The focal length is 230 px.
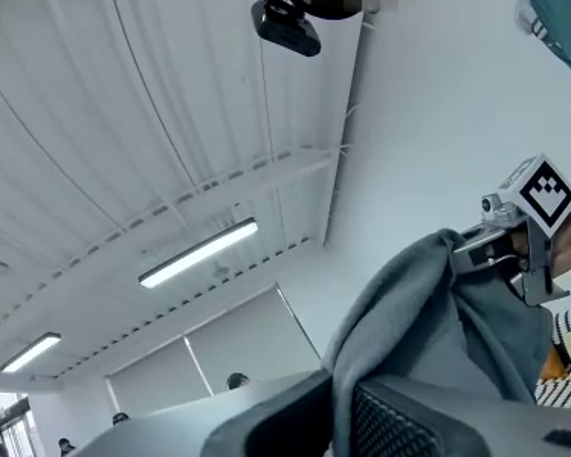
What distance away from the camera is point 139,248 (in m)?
1.790

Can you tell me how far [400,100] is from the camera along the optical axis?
1232 millimetres

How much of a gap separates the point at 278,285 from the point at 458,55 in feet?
10.509

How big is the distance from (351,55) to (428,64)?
50.8 centimetres

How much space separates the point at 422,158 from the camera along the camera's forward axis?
1289mm

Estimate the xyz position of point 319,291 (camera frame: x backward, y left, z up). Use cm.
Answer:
(-327.9, -49.2, -92.3)

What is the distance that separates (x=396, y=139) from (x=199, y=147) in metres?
1.352

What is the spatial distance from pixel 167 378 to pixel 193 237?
2.375m

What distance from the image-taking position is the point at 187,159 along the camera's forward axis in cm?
160.8

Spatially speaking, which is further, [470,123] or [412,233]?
[412,233]

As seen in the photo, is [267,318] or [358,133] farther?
[267,318]

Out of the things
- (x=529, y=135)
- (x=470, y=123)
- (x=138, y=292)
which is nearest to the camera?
(x=529, y=135)

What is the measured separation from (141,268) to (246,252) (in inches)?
50.21

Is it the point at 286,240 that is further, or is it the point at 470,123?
the point at 286,240

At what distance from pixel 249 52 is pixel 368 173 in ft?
4.185

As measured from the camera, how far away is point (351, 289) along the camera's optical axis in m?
3.216

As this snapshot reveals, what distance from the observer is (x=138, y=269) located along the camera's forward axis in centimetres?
219.3

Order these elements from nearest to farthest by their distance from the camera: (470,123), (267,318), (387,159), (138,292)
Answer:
(470,123) → (387,159) → (138,292) → (267,318)

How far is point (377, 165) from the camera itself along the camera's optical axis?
5.672 ft

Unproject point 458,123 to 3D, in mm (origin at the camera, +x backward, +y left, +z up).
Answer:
(-949, -871, 580)

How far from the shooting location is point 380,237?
2.164 m

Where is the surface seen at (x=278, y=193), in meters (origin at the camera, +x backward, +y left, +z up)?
(-2.402, 0.074, 0.363)

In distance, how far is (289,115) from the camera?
5.613ft
